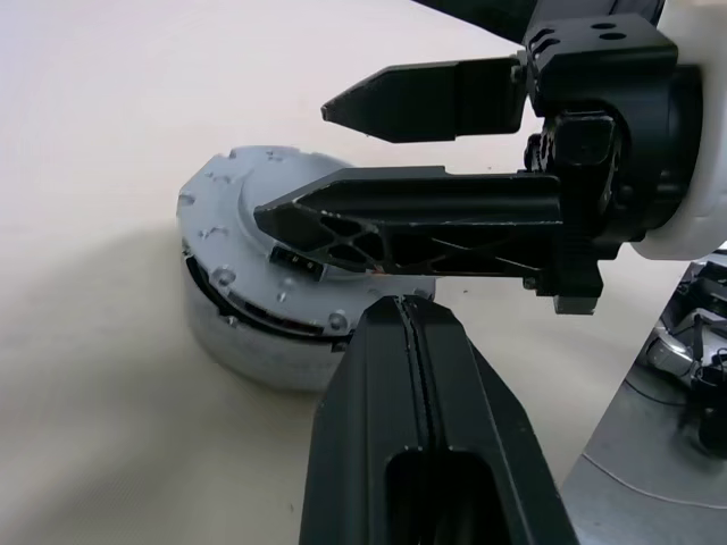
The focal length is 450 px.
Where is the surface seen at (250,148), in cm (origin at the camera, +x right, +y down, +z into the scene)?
(-4.1, -4.7, 16.5)

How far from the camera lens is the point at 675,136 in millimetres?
93

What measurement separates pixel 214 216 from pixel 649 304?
0.207 m

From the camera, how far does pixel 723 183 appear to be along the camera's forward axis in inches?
3.67

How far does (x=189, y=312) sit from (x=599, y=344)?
0.551 feet

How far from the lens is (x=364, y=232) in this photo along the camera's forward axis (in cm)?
10.3

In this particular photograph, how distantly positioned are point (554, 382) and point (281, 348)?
0.110 metres

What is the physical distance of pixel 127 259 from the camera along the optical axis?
0.568 feet

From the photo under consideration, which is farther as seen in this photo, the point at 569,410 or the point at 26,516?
the point at 569,410

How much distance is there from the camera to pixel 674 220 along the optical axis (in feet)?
0.339

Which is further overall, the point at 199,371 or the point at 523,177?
the point at 199,371

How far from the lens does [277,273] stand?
0.129 metres

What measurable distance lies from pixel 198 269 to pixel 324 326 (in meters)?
0.045

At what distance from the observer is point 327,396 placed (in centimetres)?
7.0

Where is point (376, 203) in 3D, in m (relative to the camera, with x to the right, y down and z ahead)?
(0.003, -0.016, 0.100)

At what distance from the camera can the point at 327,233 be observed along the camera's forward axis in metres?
0.108

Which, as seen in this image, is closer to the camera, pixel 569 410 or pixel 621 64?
pixel 621 64

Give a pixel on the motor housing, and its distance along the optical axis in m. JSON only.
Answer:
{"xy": [233, 334], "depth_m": 0.134}
